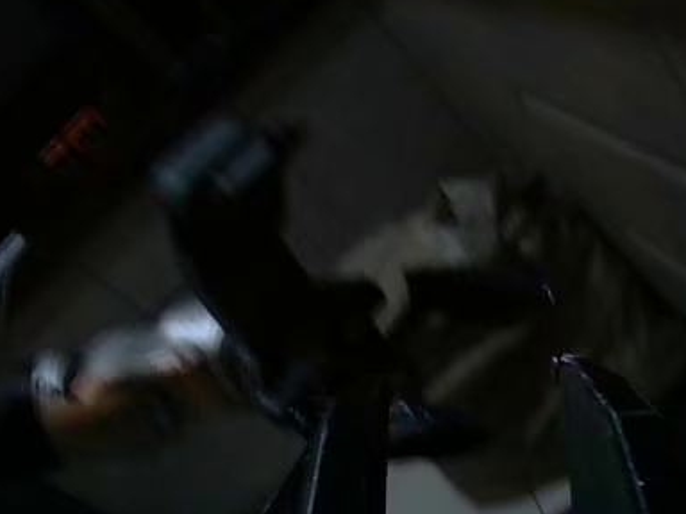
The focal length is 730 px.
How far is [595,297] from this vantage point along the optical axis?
3.372 feet

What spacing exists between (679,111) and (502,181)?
2.212 ft

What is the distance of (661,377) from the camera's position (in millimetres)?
989

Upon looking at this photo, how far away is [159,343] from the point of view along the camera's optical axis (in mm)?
392

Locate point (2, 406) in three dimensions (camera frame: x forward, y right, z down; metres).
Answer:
(0.412, -0.187, 0.083)

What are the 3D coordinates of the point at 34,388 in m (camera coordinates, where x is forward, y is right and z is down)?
(0.410, -0.169, 0.072)

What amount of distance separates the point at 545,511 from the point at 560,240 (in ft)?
1.378

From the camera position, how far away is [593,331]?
101.4cm

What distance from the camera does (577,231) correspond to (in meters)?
1.056

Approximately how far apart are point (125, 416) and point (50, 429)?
0.151 ft

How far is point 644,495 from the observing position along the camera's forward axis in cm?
7.1

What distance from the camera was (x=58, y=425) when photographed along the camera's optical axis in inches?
16.02

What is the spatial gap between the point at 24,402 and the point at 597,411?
1.279ft

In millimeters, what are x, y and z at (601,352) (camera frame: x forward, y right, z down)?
(1004, 377, 138)

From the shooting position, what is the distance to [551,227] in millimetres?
1043

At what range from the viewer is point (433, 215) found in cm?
111.2
